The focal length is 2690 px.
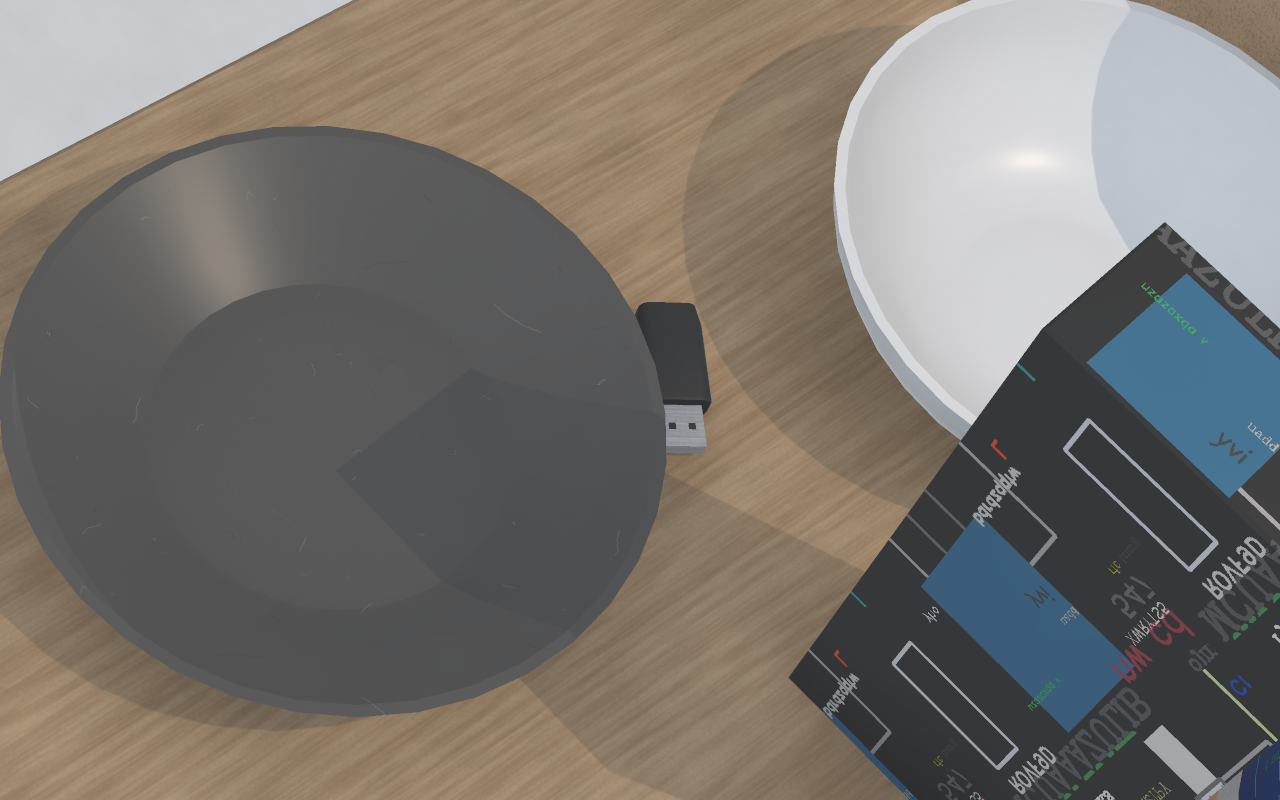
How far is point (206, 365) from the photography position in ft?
2.189

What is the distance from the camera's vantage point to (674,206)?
729 millimetres

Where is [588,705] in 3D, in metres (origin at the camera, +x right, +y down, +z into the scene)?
(-0.013, 0.074, 0.652)

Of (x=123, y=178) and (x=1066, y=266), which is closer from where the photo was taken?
(x=123, y=178)

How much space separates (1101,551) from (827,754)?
13.6 cm

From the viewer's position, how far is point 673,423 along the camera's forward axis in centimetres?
68.8

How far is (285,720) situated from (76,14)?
36.23 inches

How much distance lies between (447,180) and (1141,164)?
0.668 ft

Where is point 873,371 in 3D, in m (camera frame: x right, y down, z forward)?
(0.063, -0.008, 0.719)

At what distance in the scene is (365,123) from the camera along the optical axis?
0.718 m

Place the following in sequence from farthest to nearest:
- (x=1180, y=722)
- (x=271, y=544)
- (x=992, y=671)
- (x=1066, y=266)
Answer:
(x=1066, y=266), (x=271, y=544), (x=992, y=671), (x=1180, y=722)

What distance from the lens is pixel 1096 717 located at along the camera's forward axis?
0.582 meters

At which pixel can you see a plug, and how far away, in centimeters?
(679, 371), 69.2 centimeters

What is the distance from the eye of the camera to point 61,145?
1433 millimetres

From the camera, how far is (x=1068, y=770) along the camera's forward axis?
0.602 metres

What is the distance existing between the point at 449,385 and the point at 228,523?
2.73 inches

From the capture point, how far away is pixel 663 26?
2.488 feet

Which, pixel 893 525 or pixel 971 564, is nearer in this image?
pixel 971 564
